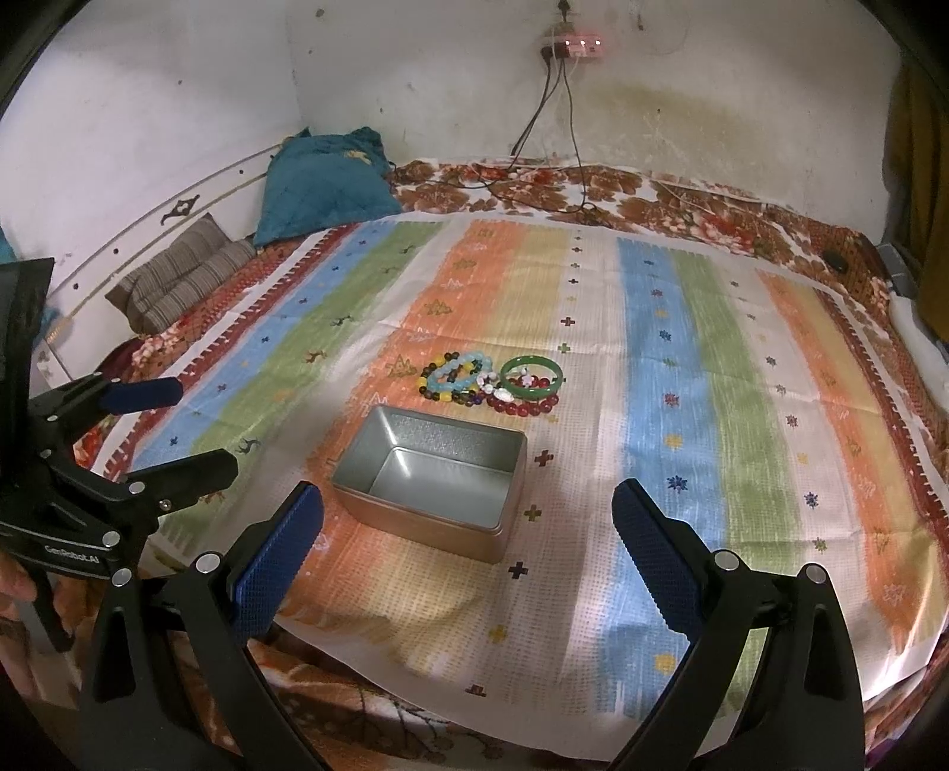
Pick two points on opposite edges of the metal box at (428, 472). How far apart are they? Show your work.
Physical size ~ 10.9 cm
Endpoints: (411, 539), (444, 417)
Size in the image = sqrt((444 - 411)**2 + (539 - 417)**2) = 126 px
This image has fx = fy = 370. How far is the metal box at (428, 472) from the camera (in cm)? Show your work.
Distance = focal length * physical size / size in the image = 370 * 10.9 / 126 = 32.0 cm
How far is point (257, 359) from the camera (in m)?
0.50
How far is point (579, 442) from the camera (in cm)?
35.8
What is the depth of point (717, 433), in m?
0.35
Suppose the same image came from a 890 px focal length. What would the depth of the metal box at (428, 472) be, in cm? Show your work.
Distance = focal length * physical size / size in the image = 890 * 10.9 / 126 = 77.0 cm
